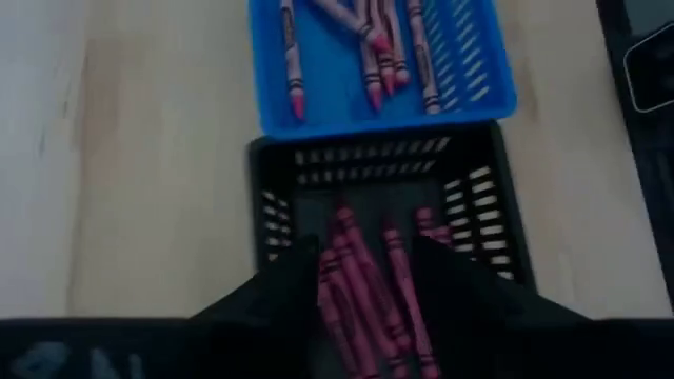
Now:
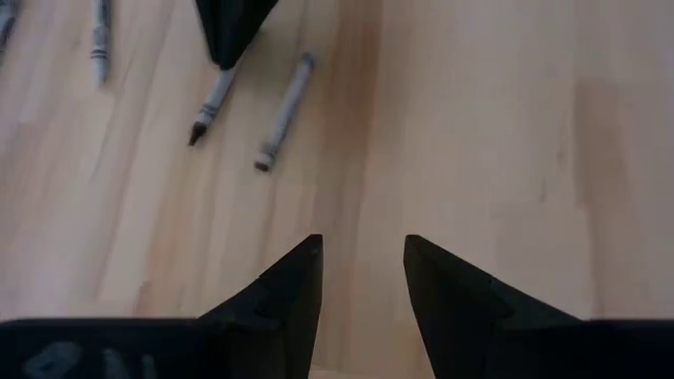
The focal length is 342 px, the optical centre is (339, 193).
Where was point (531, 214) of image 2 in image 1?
[27, 160]
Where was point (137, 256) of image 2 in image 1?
out of view
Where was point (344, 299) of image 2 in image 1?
out of view
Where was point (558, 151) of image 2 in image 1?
[61, 102]
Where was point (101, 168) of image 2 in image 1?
out of view
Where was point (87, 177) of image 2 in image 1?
out of view
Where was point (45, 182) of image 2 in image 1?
out of view
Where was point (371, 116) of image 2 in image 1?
out of view
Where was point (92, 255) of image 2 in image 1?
out of view
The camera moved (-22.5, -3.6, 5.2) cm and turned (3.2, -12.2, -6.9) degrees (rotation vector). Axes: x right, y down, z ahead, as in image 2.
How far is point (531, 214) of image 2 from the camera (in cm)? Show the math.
Same point in image 1: (27, 160)
Lens distortion: small
With the camera's turn undone = (27, 160) rotated by (-3.2, 12.2, 6.9) degrees = (145, 155)
Disparity in x = 145 - 531 = -386 px
Pixels from centre = 145 - 339 = -194 px
Depth = (focal length · move right - pixels from centre · move ahead) / disparity = (342 · (-22.5) - (-194) · 5.2) / (-386) = (-7695 - (-1008.8)) / (-386) = -6686.2 / (-386) = 17.3 cm
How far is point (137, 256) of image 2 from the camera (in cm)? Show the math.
Same point in image 1: out of view, so can't triangulate
Estimated depth ≈ 19.0 cm
